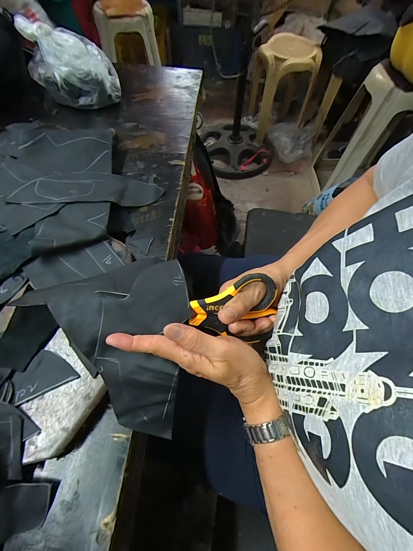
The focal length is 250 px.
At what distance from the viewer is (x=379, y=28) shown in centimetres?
100.3

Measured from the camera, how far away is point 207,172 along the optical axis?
777mm

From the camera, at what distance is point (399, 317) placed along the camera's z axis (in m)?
0.160

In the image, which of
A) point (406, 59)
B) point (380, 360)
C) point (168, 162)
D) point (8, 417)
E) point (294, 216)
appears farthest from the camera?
point (406, 59)

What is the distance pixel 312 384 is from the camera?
188 mm

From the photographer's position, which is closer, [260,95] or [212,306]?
[212,306]

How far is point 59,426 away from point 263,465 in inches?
7.97

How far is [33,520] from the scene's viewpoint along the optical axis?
0.737 feet

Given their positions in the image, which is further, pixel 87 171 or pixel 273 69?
pixel 273 69

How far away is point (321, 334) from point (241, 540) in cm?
40.8

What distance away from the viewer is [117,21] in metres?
1.332

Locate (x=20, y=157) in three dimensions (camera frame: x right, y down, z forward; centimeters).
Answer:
(-28.7, -18.2, 38.2)

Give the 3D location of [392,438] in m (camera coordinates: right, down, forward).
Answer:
(0.101, 0.089, 0.135)

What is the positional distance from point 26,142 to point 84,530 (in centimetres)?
50.6

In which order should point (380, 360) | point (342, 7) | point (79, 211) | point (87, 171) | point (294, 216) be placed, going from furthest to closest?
1. point (342, 7)
2. point (294, 216)
3. point (87, 171)
4. point (79, 211)
5. point (380, 360)

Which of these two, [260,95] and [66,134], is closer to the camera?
[66,134]

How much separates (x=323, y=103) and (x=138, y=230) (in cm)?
149.7

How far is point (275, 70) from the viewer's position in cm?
122.1

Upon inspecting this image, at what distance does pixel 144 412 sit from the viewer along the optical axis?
0.262 m

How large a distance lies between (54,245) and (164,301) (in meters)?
0.171

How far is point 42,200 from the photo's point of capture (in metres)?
0.357

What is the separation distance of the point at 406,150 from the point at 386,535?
0.309 m

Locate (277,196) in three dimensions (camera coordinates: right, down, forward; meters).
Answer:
(0.399, -0.445, 1.397)
